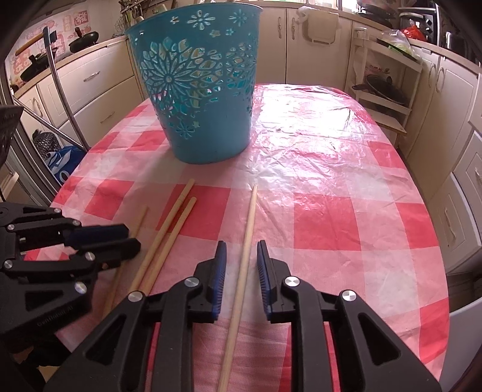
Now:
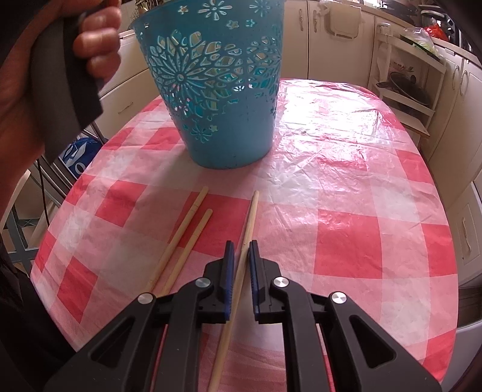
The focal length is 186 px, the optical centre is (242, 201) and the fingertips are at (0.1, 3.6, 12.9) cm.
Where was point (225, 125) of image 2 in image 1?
[206, 122]
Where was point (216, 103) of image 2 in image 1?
[198, 101]
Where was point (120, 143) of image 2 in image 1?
[107, 146]
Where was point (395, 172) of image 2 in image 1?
[366, 160]
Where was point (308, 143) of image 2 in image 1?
[282, 139]
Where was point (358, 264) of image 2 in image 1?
[336, 238]
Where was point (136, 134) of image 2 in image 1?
[122, 138]
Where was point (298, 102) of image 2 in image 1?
[274, 104]
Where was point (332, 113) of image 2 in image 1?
[305, 113]
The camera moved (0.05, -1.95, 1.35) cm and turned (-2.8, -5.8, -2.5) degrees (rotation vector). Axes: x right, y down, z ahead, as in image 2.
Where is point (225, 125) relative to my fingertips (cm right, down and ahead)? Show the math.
In image 1: (206, 122)
Lens distortion: too large to triangulate
Depth ≈ 14.0 cm
Right of the camera ≈ -1.3 cm
Down from the camera ≈ -6.1 cm
Offset = (right, down, depth) − fingertips = (-1.3, -6.1, 14.0) − (0.1, 3.6, 12.9) = (-1.4, -9.7, 1.1) cm
Would closing now pinch that exact spot? no
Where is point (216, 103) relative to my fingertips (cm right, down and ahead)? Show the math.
In image 1: (198, 101)
Lens distortion: too large to triangulate
Depth ≈ 12.2 cm
Right of the camera ≈ -1.9 cm
Down from the camera ≈ -7.2 cm
Offset = (right, down, depth) − fingertips = (-1.9, -7.2, 12.2) − (0.1, 3.6, 12.9) = (-2.0, -10.8, -0.7) cm
Would closing now pinch that exact spot? no
